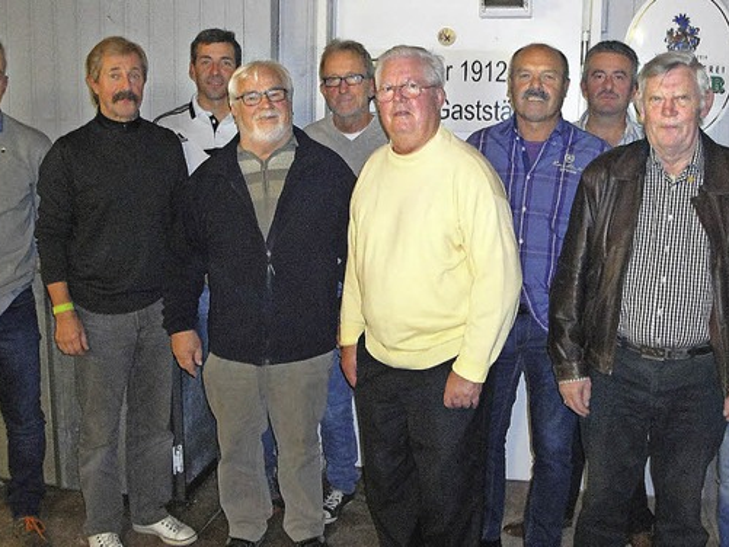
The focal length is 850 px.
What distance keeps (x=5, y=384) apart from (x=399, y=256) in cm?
157

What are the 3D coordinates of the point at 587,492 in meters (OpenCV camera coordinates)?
(0.64, 0.63, 2.42)

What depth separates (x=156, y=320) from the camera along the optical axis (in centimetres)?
290

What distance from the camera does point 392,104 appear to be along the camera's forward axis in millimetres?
2337

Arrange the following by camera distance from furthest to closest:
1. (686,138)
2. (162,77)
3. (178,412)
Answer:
(162,77), (178,412), (686,138)

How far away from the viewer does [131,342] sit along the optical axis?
2.88 meters

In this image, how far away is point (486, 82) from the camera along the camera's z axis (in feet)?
12.2

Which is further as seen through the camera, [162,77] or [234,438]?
[162,77]

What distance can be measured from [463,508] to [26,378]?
5.25 ft

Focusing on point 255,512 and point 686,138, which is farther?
point 255,512

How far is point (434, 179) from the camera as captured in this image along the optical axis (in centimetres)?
231

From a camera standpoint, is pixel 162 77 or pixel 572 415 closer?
pixel 572 415

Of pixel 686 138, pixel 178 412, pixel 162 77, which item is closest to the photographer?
pixel 686 138

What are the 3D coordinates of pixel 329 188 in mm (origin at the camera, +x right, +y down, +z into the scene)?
(-109, -267, 2670)

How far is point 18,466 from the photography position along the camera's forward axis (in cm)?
309

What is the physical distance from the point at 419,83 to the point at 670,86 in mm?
653

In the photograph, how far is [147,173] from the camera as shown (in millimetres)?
2799

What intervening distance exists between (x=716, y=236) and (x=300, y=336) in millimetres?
1250

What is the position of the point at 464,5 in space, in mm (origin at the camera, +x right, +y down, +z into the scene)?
(440, -1176, 3712)

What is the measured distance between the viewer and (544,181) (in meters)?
2.61

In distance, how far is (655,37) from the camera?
141 inches

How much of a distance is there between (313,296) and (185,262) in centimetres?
45

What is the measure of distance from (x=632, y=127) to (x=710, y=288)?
1.12 meters
